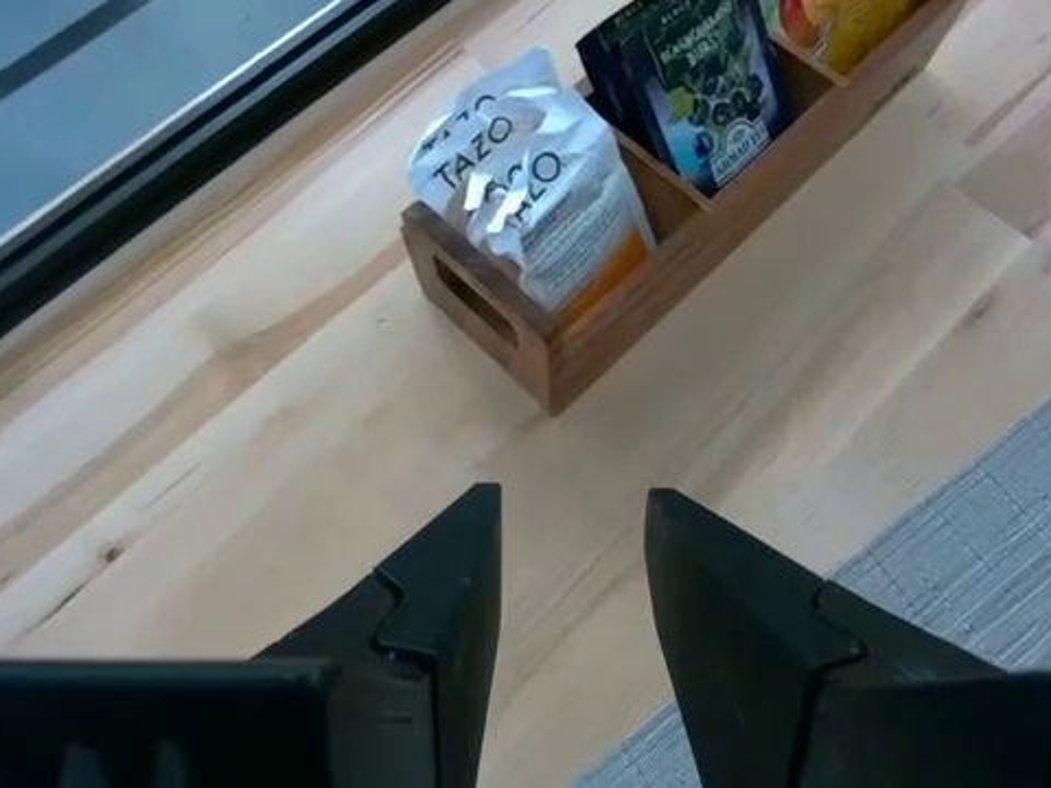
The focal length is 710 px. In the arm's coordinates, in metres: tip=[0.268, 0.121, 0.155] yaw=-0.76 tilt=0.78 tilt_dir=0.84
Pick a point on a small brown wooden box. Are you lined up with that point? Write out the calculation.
Small brown wooden box: at (557, 357)
Where the gripper would land if lowered vertically: (563, 636)
Error right in the picture ~ -0.001 m
Error up in the picture ~ 0.086 m
Picture right, in the arm's axes = (cos(yaw), sin(yaw)) = (cos(-0.76), sin(-0.76)) = (0.725, -0.689)
Picture up, in the arm's axes = (-sin(yaw), cos(yaw)) = (0.689, 0.725)
Move = error right * picture right + error up * picture up = -0.001 * (0.725, -0.689) + 0.086 * (0.689, 0.725) = (0.059, 0.063) m
New position = tip + move = (0.268, 0.121) + (0.059, 0.063) = (0.327, 0.184) m
Distance to move = sqrt(0.059**2 + 0.063**2) = 0.086 m
Lined up (within 0.02 m)? 0.086 >= 0.02, so no
